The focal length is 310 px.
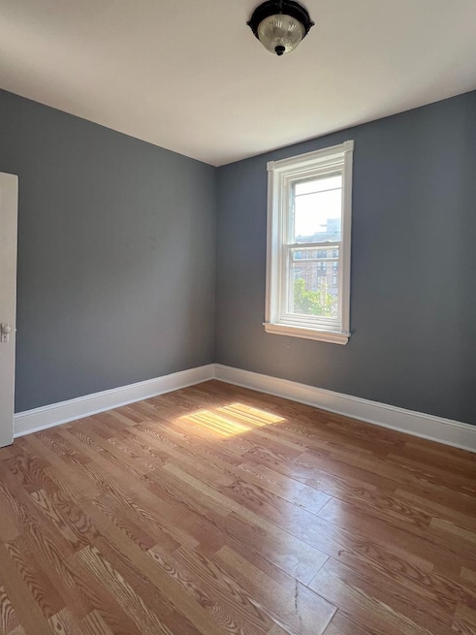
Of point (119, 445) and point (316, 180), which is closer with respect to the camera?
point (119, 445)

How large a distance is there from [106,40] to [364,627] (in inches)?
121

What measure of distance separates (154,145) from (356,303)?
8.71 feet

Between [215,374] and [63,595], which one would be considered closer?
[63,595]

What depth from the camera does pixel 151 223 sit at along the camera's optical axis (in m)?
3.35

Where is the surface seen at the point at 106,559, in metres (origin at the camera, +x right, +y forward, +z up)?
(-0.56, 1.56, -1.03)

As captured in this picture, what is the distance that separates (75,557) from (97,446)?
1.02m

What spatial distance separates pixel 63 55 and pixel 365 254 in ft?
8.69

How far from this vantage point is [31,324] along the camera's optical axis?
2.73 m

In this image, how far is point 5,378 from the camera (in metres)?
2.51

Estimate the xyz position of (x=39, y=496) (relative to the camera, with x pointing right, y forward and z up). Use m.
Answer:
(-1.09, 2.00, -0.98)

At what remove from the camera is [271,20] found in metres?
1.45

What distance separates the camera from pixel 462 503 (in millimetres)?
1797

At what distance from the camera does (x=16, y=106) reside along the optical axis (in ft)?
8.04

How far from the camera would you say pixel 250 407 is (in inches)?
126

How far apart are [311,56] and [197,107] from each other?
3.51 ft

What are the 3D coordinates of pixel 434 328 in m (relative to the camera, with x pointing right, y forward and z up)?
(1.59, 2.39, -0.07)

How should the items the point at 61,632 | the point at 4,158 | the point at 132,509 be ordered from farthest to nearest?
the point at 4,158
the point at 132,509
the point at 61,632

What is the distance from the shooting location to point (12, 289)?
8.06ft

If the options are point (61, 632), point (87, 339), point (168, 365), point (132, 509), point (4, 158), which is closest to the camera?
point (61, 632)

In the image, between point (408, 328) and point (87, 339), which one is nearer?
point (408, 328)

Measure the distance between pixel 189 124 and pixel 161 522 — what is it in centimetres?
299

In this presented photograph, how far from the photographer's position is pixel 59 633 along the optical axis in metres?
1.26
